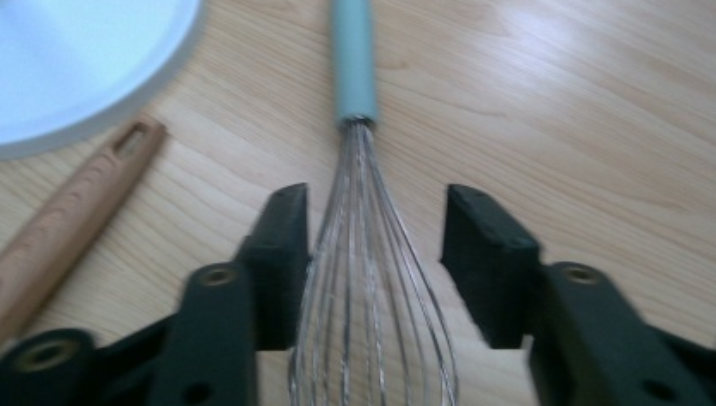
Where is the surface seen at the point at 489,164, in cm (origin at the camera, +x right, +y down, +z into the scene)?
(7.4, -2.2, 20.9)

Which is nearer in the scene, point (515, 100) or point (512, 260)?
point (512, 260)

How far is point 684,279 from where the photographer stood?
19.7 centimetres

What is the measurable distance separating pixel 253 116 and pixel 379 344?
13.6 cm

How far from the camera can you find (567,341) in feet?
0.200

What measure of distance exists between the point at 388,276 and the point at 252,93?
0.126m

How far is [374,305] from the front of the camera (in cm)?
17.6

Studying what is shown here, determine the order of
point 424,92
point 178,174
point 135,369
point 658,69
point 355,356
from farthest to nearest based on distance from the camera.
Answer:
point 658,69, point 424,92, point 178,174, point 355,356, point 135,369

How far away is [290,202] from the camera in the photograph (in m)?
0.097

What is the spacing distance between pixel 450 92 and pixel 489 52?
4.4 centimetres

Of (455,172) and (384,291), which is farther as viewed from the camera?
(455,172)

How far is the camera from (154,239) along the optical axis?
0.580ft

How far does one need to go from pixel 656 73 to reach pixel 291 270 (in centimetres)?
28.7

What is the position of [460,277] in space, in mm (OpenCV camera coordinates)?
(27, 20, 97)

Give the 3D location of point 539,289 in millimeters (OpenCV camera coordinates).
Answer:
(36, 17, 75)

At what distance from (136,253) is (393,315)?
0.124 m

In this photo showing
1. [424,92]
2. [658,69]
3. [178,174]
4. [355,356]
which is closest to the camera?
[355,356]

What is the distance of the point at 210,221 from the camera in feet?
0.599

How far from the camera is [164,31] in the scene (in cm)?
20.8

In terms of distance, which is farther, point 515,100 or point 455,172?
point 515,100

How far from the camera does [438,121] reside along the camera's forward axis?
216mm

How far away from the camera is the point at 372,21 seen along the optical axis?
23.8 cm
